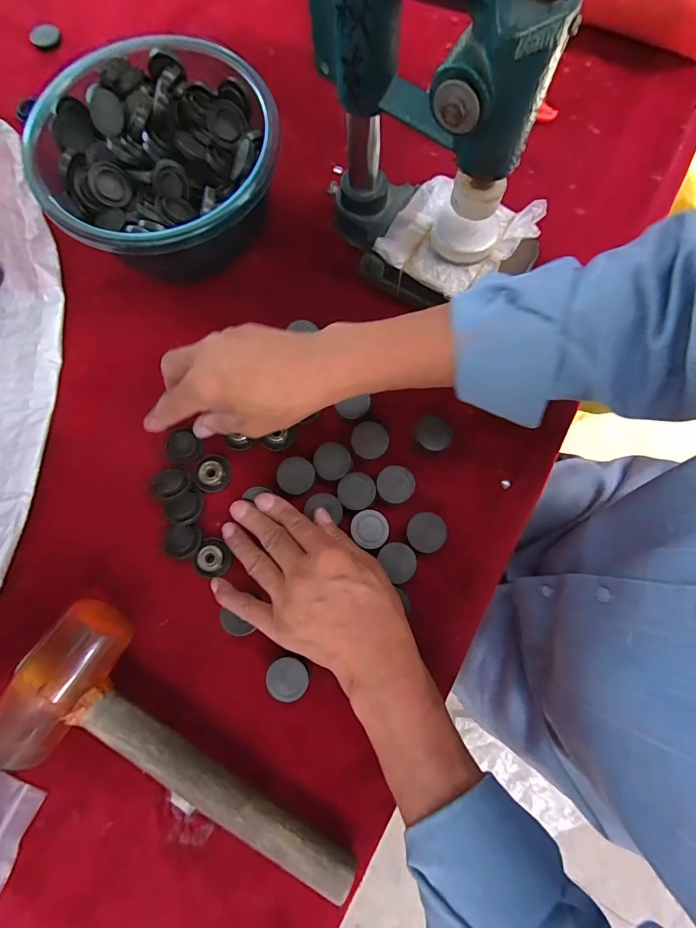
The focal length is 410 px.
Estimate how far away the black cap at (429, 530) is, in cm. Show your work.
Edges: (426, 512), (426, 554)
Real size ≈ 3.4 cm
Size in pixels = 554 - 512 = 42 px
Depth = focal length × real size / size in pixels = 410 × 3.4 / 42 = 33.2 cm
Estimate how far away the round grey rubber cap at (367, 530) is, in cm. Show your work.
Edges: (369, 509), (369, 551)
Real size ≈ 3.4 cm
Size in pixels = 551 - 509 = 42 px
Depth = focal length × real size / size in pixels = 410 × 3.4 / 42 = 33.2 cm
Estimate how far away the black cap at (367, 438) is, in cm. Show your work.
Edges: (370, 421), (370, 460)
Real size ≈ 3.4 cm
Size in pixels = 460 - 421 = 39 px
Depth = focal length × real size / size in pixels = 410 × 3.4 / 39 = 35.7 cm
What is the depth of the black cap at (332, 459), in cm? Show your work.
Edges: (332, 442), (332, 482)
Real size ≈ 3.4 cm
Size in pixels = 482 - 442 = 40 px
Depth = focal length × real size / size in pixels = 410 × 3.4 / 40 = 34.9 cm
